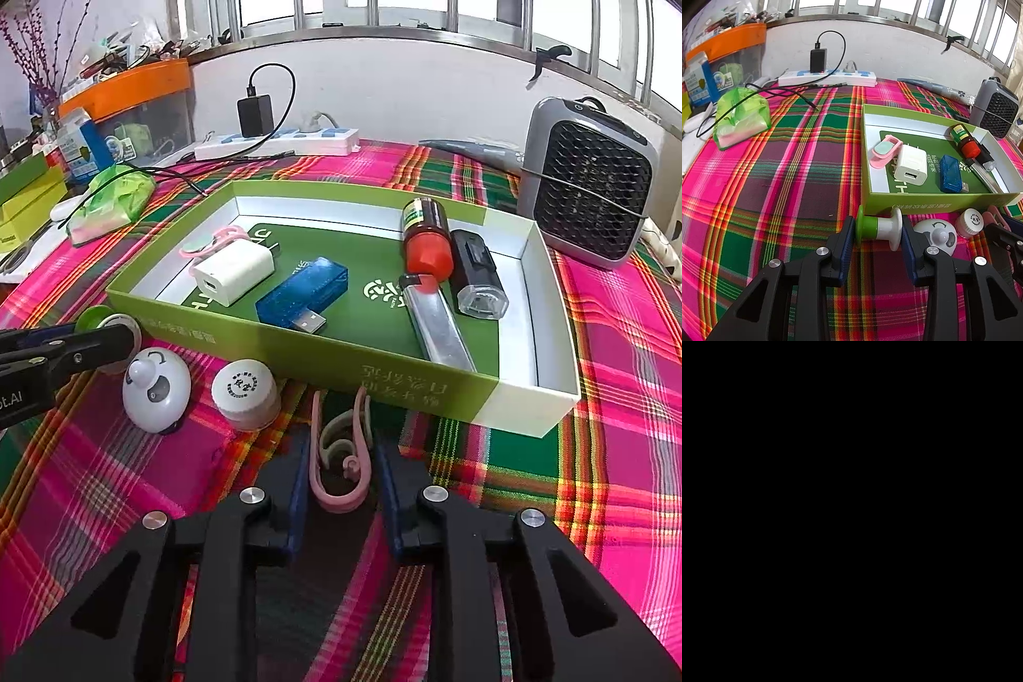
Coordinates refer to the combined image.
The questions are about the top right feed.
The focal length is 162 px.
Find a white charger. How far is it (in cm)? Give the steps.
Position in the image: (911, 165)
Opposite edges: (896, 162), (927, 168)
Span in the image = √((927 − 896)² + (168 − 162)²) = 32 px
Physical span ≈ 3.3 cm
Depth = focal length × physical span / span in the image = 162 × 3.3 / 32 = 16.7 cm
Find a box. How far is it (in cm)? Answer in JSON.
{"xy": [928, 202], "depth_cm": 13.0}
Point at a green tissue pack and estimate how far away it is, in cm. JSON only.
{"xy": [742, 115], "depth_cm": 15.2}
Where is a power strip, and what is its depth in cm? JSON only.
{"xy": [830, 79], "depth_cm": 32.8}
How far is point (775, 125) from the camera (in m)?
0.20
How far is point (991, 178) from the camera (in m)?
0.19
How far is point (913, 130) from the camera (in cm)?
24.1
